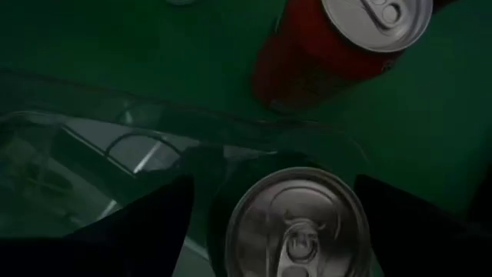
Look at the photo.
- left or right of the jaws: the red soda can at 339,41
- right
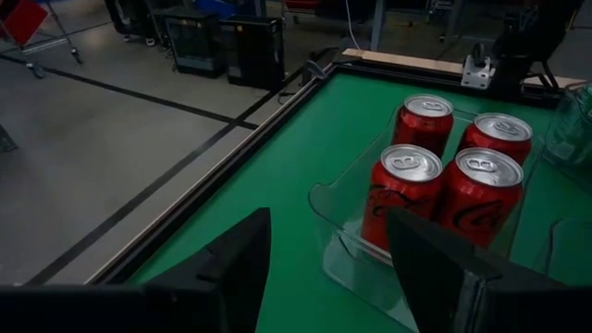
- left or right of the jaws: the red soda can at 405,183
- right
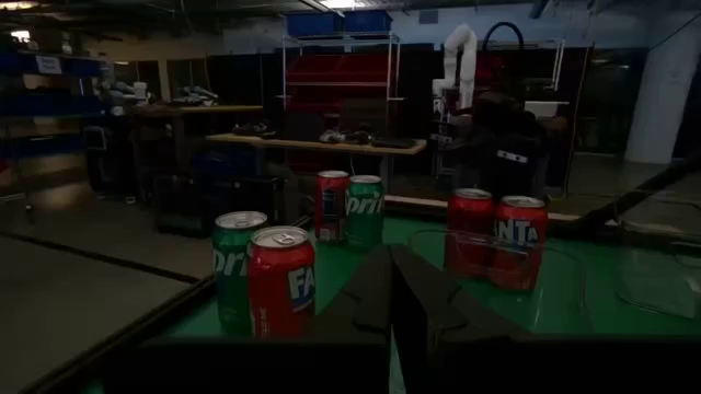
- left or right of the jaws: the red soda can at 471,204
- right
